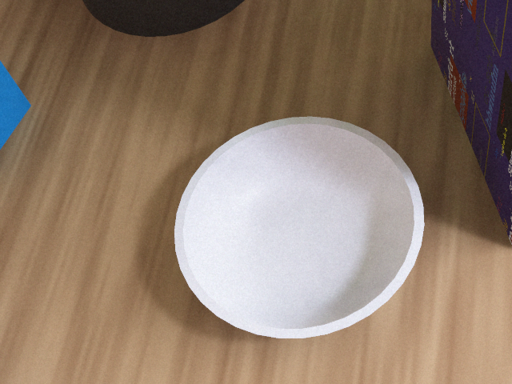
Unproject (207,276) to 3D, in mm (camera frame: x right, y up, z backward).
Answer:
(-16, -27, -257)

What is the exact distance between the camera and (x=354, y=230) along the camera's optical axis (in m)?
0.269

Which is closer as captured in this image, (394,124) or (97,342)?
(97,342)

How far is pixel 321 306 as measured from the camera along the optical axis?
25.5cm

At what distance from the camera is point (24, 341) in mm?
274

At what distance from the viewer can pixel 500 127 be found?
23.8 cm

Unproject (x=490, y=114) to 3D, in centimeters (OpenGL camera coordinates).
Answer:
(7.2, 2.4, -24.5)

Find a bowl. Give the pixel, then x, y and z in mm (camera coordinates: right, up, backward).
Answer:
(299, 227), at (15, -12, -273)

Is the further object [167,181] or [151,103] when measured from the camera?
[151,103]

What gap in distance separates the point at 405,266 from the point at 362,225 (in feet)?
0.109

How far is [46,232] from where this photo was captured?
0.295 meters

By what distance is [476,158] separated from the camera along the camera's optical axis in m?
0.279

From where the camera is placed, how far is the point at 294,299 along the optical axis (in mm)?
260

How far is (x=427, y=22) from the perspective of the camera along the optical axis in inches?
12.38

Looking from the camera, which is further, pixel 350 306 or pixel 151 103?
pixel 151 103

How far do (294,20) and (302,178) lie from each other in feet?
0.265

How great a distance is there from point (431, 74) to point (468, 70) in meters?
0.043

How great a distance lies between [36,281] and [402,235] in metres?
0.130
